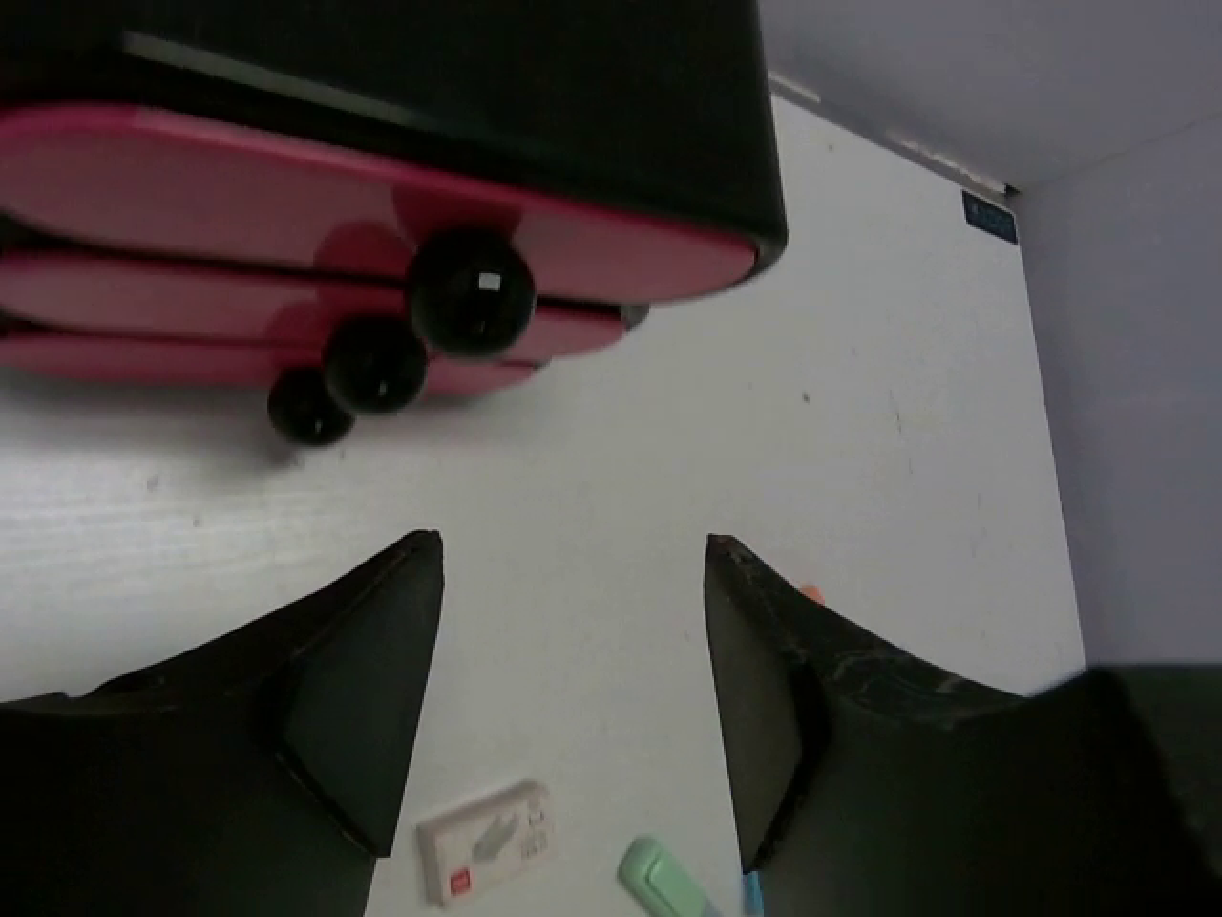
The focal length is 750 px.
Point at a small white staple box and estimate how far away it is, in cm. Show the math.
Position in the image: (472, 849)
Edge pixels: (425, 869), (550, 817)
Size in the image = sqrt((550 - 425)**2 + (869 - 817)**2) = 135 px
Real size ~ 5.5 cm
Distance from the camera = focal length * real size / size in the image = 750 * 5.5 / 135 = 30.6 cm
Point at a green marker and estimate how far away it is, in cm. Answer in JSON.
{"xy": [659, 883], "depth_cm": 35.2}
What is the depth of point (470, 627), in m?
0.33
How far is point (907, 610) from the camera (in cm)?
53.5
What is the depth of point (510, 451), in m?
0.35
